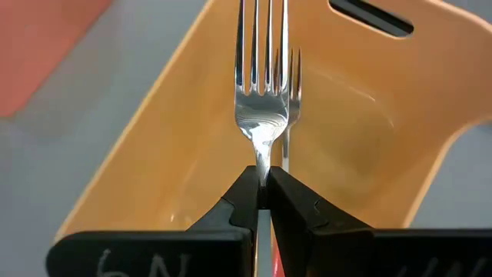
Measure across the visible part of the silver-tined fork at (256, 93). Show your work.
Physical size ≈ 2.5 cm
Opposite edges: (235, 93), (288, 93)
Size in the image = 288 − 235 = 53 px
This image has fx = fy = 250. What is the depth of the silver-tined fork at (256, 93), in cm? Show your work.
Depth = focal length × physical size ÷ size in the image = 250 × 2.5 ÷ 53 = 11.8 cm
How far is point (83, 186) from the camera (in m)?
0.20
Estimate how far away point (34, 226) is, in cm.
19.8
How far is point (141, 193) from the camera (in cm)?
14.0
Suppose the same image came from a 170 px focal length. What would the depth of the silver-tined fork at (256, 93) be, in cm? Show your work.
Depth = focal length × physical size ÷ size in the image = 170 × 2.5 ÷ 53 = 8.0 cm
